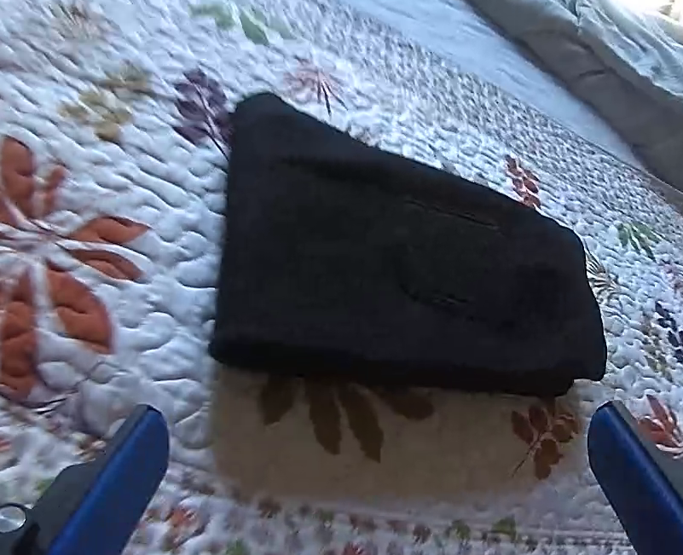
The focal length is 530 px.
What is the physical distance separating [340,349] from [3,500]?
20.5 centimetres

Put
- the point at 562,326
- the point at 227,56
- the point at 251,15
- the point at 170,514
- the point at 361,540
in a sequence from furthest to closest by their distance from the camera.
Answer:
the point at 251,15
the point at 227,56
the point at 562,326
the point at 361,540
the point at 170,514

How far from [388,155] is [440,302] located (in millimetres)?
129

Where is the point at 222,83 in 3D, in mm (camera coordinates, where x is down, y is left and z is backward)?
(-170, 108, -433)

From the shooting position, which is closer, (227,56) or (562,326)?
(562,326)

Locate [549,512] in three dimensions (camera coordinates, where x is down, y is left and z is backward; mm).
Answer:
(187, -160, -359)

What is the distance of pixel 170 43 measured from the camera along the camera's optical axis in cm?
42.7

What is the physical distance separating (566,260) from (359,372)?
0.24 meters

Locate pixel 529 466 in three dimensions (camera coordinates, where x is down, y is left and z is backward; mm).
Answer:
(150, -145, -374)

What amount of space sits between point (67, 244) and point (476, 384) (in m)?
0.29

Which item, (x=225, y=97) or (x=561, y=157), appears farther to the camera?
(x=561, y=157)

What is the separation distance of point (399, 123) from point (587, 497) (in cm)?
42.0

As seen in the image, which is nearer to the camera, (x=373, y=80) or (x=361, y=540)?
(x=361, y=540)

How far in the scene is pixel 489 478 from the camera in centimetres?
35.1

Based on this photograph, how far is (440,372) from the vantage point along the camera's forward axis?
342mm

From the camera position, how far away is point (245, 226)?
1.082 ft

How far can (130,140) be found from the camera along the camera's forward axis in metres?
0.34

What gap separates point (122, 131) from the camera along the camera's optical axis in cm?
34.4

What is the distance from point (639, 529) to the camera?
0.293ft

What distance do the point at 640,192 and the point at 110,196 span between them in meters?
0.84

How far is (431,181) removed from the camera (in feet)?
1.36

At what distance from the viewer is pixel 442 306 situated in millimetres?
357

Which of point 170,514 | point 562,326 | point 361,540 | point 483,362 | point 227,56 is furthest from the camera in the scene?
point 227,56
